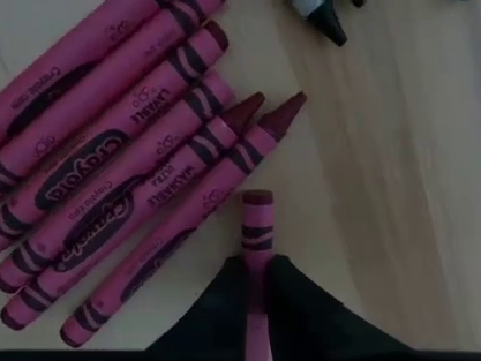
<question>Depth to the magenta crayon near (x=160, y=243), please.</question>
<answer>3.8 in.</answer>
<question>Longest visible extent of the magenta crayon near (x=160, y=243)?</question>
<answer>3.6 in.</answer>
